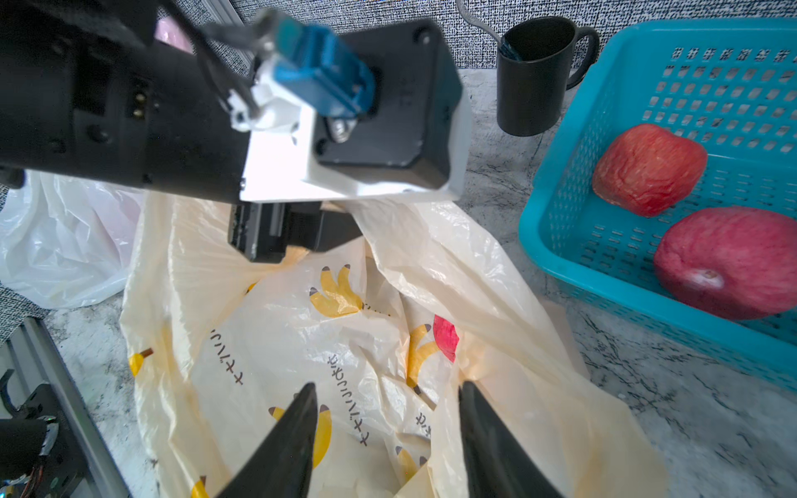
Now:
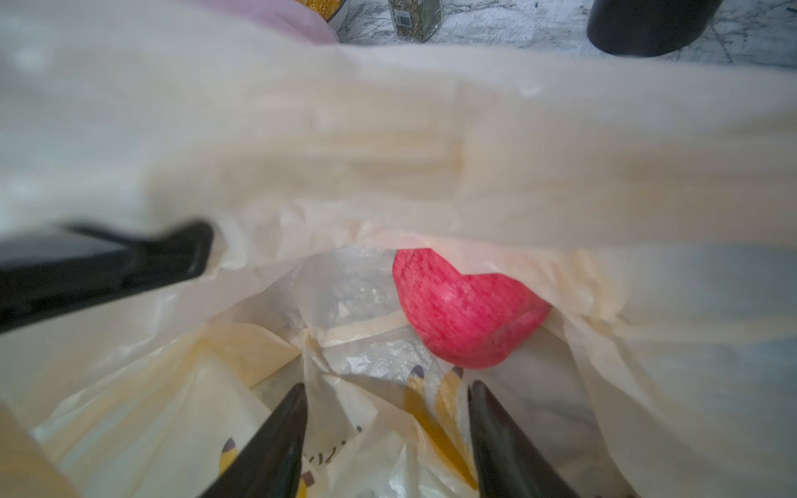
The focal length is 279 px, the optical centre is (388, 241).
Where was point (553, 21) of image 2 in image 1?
[480, 109]
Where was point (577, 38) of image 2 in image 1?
[492, 122]
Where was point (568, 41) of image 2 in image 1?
[488, 124]
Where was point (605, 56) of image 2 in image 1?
[506, 135]
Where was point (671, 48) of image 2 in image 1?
[539, 133]
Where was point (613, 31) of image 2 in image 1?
[506, 124]
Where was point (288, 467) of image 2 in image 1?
on the gripper
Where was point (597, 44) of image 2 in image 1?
[501, 128]
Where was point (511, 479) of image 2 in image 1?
on the gripper
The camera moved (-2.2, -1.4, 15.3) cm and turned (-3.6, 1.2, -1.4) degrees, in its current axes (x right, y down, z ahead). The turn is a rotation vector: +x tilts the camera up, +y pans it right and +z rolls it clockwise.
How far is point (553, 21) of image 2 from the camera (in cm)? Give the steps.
Match in image 1: (480, 109)
Lens distortion: small, but non-square pixels can throw off triangulation
Depth ≈ 27.3 cm
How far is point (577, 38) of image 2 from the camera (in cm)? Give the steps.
Match in image 1: (492, 122)
Lens distortion: small, but non-square pixels can throw off triangulation
Depth ≈ 25.5 cm
